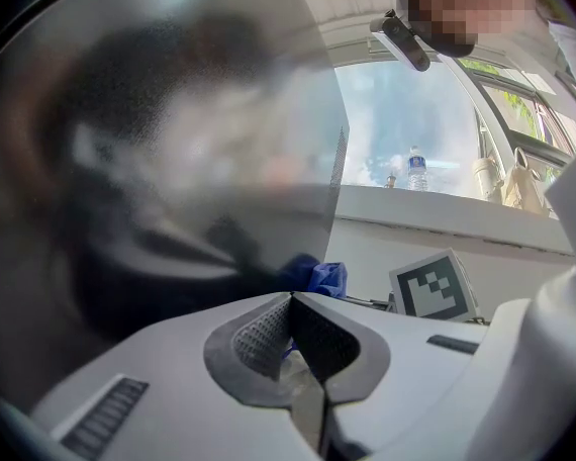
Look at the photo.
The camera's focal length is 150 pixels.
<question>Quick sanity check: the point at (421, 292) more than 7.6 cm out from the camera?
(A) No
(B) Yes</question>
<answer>B</answer>
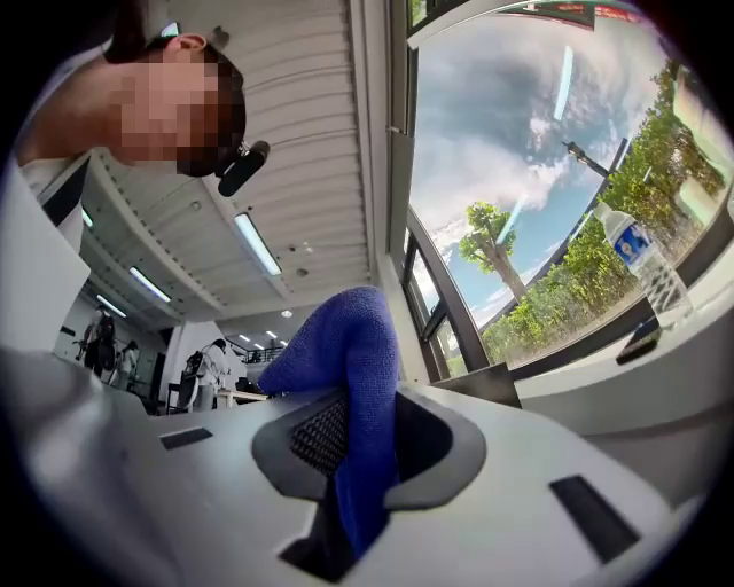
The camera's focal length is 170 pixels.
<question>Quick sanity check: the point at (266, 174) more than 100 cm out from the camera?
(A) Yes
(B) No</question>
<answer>A</answer>
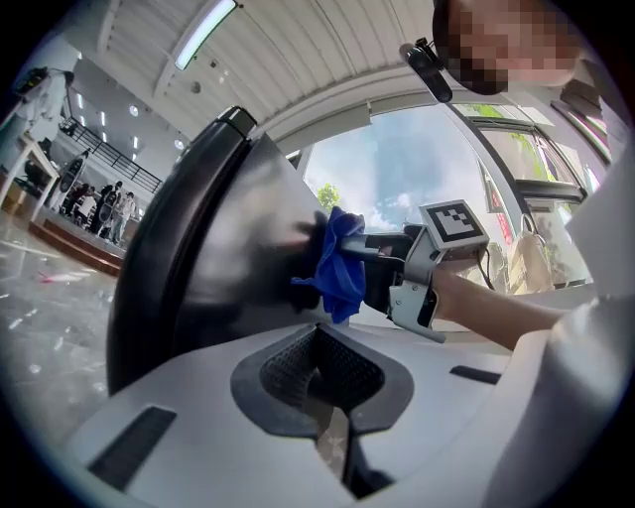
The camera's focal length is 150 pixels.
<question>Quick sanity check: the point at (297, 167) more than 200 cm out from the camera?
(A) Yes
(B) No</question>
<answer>B</answer>
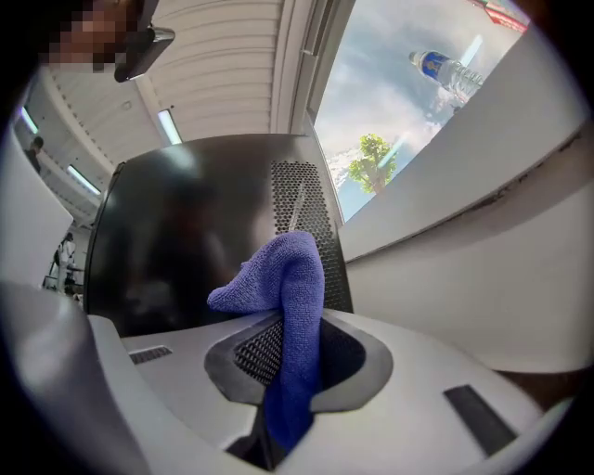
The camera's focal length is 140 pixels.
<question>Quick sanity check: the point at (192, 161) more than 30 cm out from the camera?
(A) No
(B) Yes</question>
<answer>A</answer>
